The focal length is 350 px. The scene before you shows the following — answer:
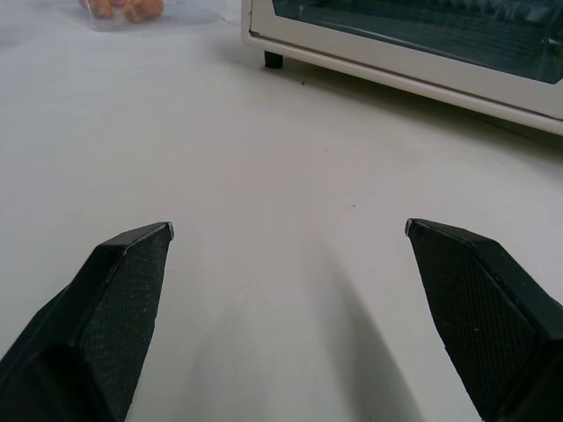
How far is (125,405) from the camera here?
0.07 m

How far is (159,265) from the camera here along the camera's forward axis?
0.09 metres

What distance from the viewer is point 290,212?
0.572 ft

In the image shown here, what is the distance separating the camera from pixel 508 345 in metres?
0.06

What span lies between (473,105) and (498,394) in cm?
21.9

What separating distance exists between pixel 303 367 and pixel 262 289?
0.115 ft

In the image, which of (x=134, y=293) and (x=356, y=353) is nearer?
(x=134, y=293)

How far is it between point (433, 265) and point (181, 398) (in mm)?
81

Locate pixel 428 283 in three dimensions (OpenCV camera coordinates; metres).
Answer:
(0.040, 0.019, 0.091)

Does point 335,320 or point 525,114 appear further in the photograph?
point 525,114

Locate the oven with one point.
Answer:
(423,44)

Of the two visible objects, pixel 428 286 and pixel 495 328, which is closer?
pixel 495 328

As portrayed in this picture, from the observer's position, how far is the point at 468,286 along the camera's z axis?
0.07 m

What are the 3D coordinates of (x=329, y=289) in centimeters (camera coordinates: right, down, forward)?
(2.1, 3.2, 13.8)

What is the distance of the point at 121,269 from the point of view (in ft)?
0.23

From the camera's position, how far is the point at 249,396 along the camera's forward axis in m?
0.10

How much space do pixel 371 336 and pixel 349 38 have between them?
0.22 meters

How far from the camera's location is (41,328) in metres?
0.06
